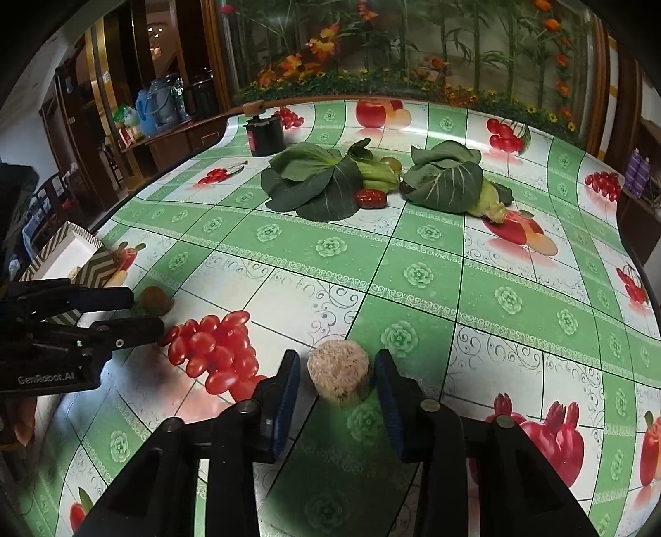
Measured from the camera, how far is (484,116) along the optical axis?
246 mm

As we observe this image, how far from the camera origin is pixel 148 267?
197 millimetres

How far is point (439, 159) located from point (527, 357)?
0.642ft

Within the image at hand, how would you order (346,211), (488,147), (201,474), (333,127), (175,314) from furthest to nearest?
(333,127), (488,147), (346,211), (175,314), (201,474)

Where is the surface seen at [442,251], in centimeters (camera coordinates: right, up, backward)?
(8.3, 3.2, -17.9)

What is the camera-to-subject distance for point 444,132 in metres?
0.293

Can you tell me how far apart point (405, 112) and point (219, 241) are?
1.061 feet

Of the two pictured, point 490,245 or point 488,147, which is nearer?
point 490,245

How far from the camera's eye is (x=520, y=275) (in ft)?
0.522

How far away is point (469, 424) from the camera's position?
0.068 meters

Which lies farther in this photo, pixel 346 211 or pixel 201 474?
pixel 346 211

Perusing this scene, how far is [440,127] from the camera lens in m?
0.293

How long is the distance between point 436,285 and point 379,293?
0.129 feet

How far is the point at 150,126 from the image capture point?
1.011 metres

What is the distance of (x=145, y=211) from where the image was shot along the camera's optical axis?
282 mm

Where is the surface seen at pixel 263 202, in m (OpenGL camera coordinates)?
(-0.071, 0.094, -0.244)

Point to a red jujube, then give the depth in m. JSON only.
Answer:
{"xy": [371, 198], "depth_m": 0.213}

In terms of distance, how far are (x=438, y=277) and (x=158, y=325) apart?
189mm
